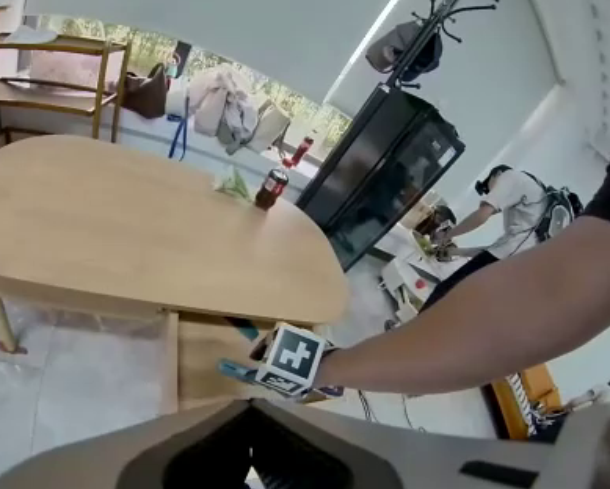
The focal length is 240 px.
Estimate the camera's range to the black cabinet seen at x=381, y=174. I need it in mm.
Around 1107 millimeters.
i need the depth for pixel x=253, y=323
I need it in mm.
Around 531 millimeters.
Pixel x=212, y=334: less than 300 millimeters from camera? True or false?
False.
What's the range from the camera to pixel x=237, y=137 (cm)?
Around 112.0 centimeters.
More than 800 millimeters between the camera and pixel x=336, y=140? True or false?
True.
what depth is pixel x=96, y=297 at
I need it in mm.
Around 259 millimeters.
